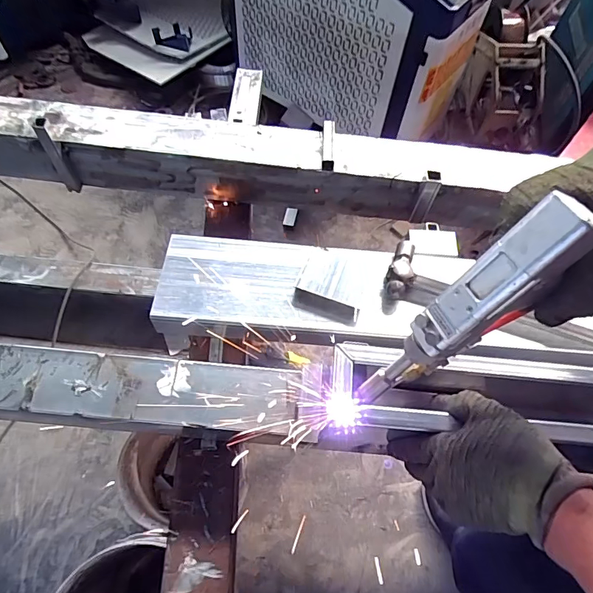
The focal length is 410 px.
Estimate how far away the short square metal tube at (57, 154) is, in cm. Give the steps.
Edge pixels: (36, 117), (78, 193)
True size ≈ 14.4 cm
Size in pixels = √((78 − 36)² + (193 − 117)²) = 87 px
Depth = focal length × true size ÷ size in pixels = 410 × 14.4 ÷ 87 = 67.9 cm
